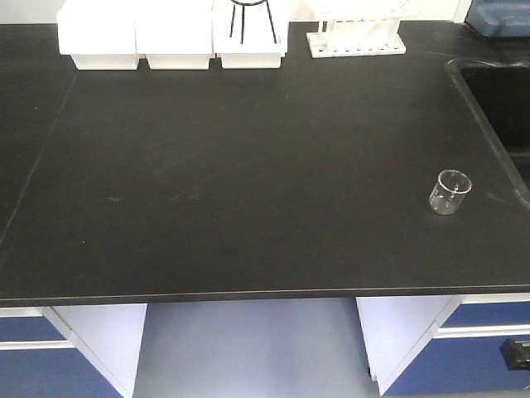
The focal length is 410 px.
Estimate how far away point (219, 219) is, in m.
0.644
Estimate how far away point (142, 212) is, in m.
0.651
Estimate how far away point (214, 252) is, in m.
0.606
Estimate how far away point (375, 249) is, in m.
0.608
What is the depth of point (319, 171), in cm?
71.5
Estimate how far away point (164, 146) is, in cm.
75.2
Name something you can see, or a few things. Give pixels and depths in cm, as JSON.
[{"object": "clear glass beaker", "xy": [445, 197], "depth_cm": 66.0}, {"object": "white test tube rack", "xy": [346, 27], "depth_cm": 93.1}, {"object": "blue plastic drying rack", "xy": [495, 18], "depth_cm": 96.3}]
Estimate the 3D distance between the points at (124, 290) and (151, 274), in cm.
4.2
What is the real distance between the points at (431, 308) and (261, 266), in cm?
38.7
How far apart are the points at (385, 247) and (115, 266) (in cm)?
40.0
